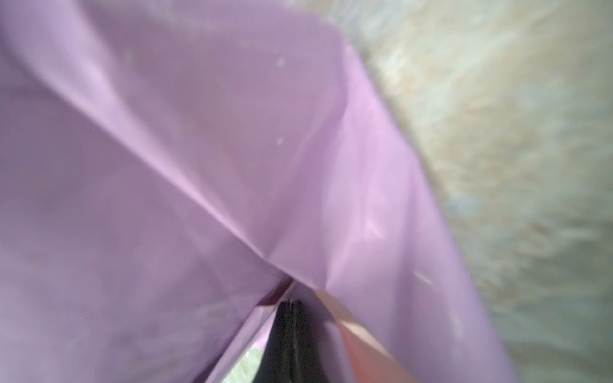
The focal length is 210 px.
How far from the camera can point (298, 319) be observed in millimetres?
80

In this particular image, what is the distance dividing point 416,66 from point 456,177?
0.026m

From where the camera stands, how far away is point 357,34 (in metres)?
0.060

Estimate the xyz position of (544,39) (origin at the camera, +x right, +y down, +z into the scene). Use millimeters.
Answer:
(45, -25, 38)

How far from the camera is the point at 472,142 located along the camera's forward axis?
46mm

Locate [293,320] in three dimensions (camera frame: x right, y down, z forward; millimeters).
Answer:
(1, 45, 80)

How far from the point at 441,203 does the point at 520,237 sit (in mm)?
15

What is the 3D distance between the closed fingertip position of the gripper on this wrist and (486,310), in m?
0.069

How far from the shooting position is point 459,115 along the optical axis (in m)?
0.047

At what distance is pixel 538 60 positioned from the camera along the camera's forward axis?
0.127ft

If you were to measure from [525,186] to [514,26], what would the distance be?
2.8 cm

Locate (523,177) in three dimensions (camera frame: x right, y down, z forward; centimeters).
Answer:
(4.6, -0.3, 4.2)

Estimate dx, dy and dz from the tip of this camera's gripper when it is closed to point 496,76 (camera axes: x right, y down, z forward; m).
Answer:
(0.042, -0.072, -0.052)

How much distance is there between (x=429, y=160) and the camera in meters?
0.053

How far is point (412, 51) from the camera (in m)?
0.051

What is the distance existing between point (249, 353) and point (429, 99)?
161 mm

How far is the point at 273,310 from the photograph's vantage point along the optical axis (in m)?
0.098

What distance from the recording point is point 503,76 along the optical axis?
0.137 feet
